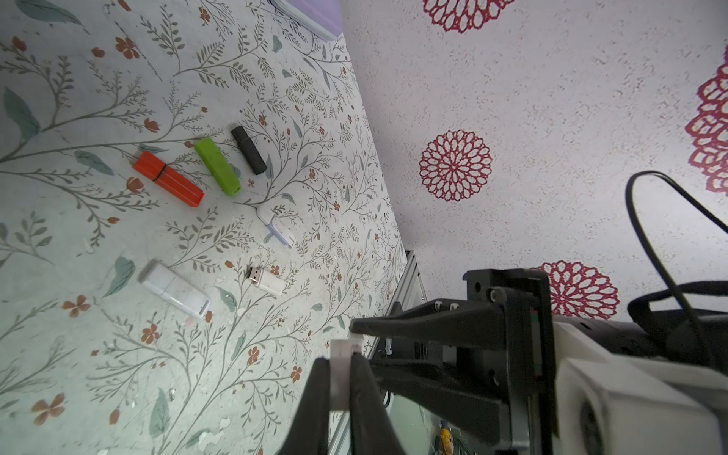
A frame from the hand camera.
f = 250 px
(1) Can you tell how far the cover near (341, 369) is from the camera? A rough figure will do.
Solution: approx. 8 centimetres
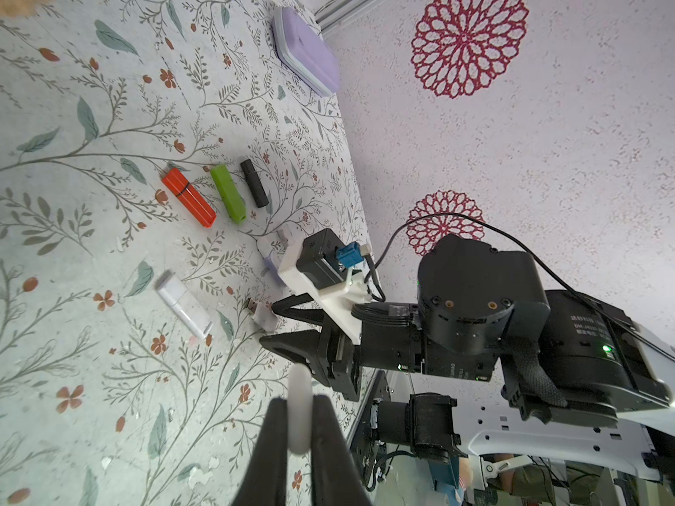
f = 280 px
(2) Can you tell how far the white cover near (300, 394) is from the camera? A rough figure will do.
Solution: approx. 9 centimetres
